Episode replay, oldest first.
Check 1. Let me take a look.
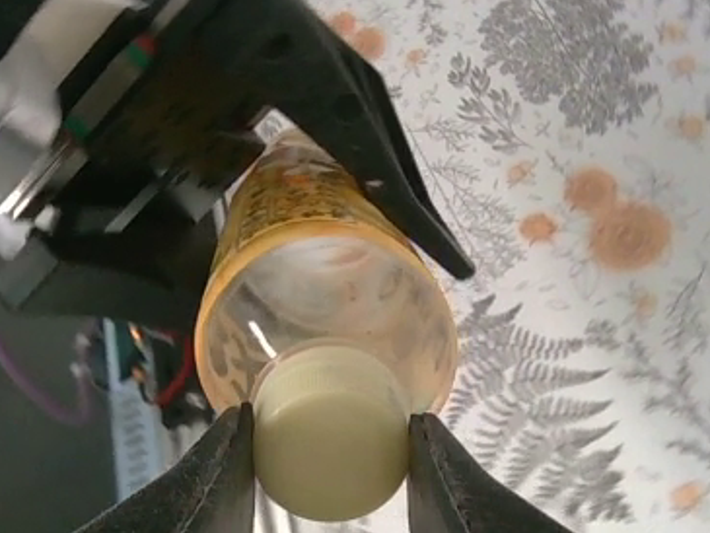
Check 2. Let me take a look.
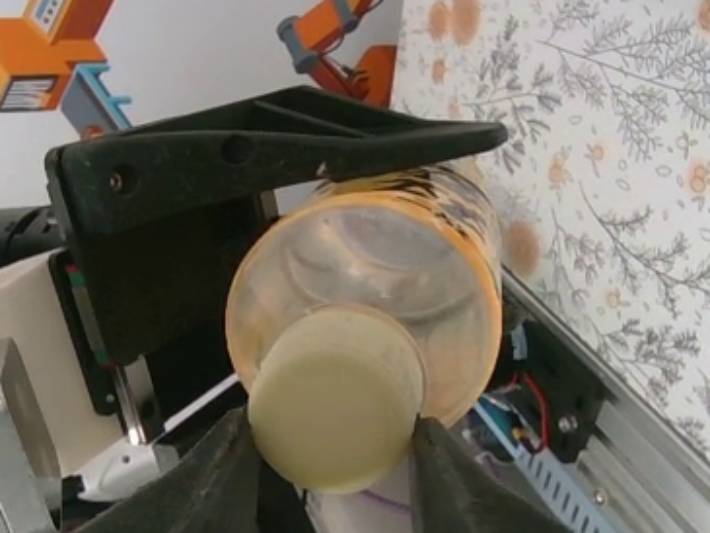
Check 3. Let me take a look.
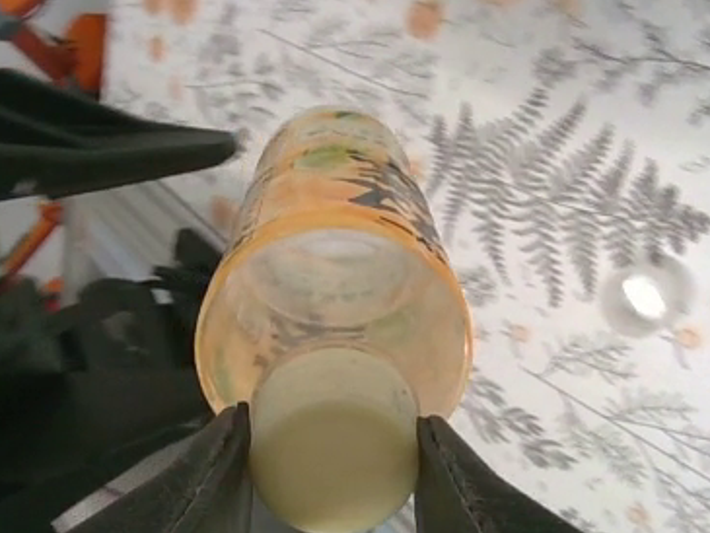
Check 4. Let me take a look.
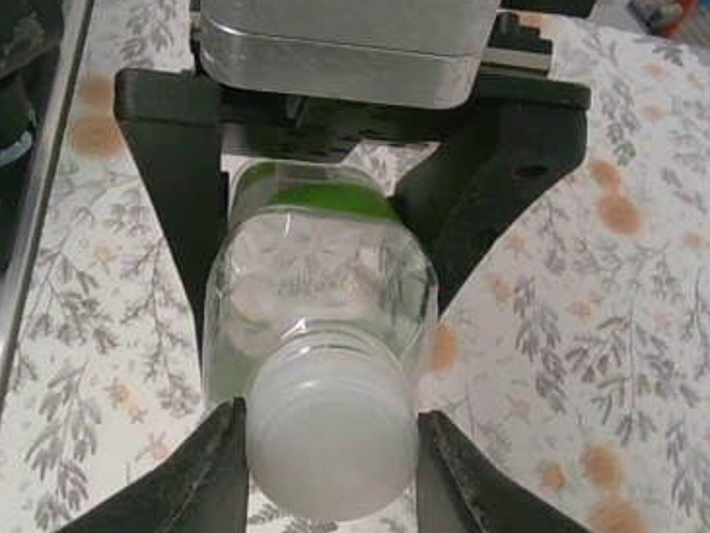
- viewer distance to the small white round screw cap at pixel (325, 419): 13.7 centimeters
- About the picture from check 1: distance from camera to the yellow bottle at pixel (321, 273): 17.0 centimeters
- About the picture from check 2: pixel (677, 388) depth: 42.6 centimeters
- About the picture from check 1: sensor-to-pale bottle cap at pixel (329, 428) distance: 13.5 centimeters
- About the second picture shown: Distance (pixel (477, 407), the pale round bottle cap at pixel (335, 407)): 52.2 centimeters
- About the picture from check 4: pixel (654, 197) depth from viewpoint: 65.0 centimeters
